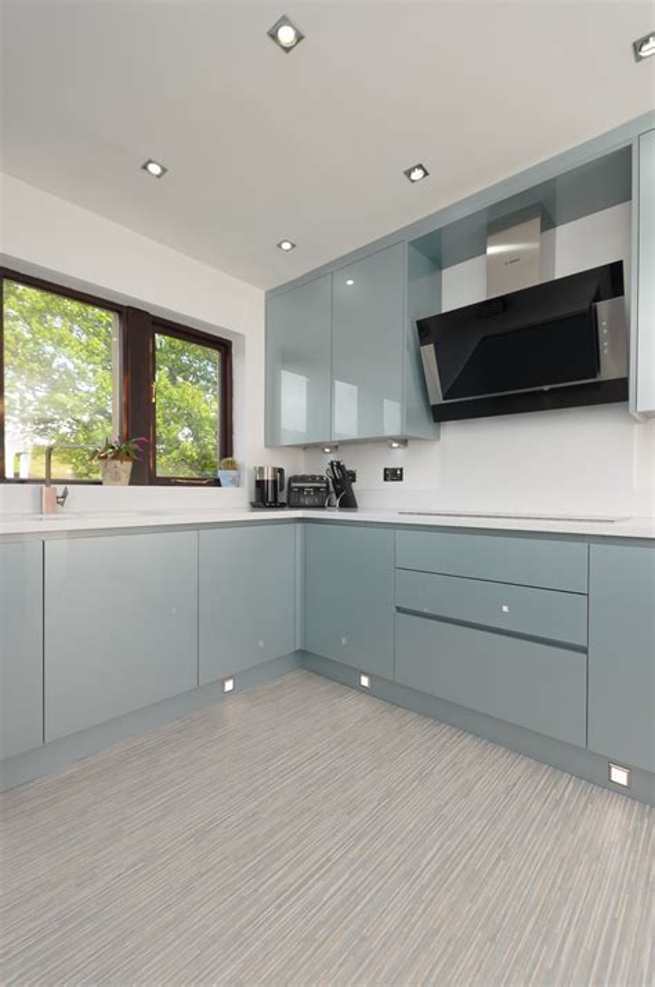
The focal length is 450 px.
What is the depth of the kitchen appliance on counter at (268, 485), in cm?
295.1
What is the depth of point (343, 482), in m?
2.90
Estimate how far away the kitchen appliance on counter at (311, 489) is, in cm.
288.5
